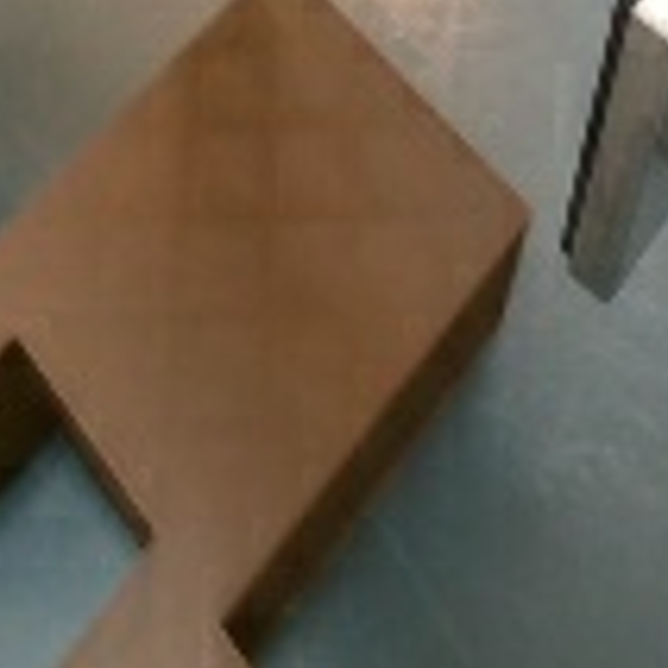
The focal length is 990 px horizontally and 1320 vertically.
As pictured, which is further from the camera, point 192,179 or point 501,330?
point 501,330

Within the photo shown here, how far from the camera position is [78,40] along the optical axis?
0.208 meters

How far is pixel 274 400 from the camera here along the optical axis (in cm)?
15.0

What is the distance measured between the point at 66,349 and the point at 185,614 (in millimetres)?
37

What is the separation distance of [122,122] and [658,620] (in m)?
0.111

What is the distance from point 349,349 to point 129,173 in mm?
44

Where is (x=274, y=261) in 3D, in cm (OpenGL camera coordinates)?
(-1.0, 0.9, -15.7)

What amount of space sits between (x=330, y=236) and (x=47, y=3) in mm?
92

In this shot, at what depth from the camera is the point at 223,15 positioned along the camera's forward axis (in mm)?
173

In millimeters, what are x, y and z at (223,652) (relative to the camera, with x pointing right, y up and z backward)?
(-15, -33, -139)

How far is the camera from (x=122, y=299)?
155 mm

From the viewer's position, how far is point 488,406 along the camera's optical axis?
0.183m

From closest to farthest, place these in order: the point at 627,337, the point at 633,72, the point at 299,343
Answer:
1. the point at 633,72
2. the point at 299,343
3. the point at 627,337

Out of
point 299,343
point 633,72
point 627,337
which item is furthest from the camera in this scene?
point 627,337

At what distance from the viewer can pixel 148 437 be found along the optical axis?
0.486 ft

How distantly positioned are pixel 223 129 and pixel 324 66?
0.020 meters

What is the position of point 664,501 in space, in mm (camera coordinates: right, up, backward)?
(59, -22, -177)

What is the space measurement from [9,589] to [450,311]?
0.274 feet

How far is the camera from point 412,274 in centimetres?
15.7

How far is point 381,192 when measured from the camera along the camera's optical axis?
162mm

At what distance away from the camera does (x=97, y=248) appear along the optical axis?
15.8 centimetres

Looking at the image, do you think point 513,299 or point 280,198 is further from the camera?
point 513,299
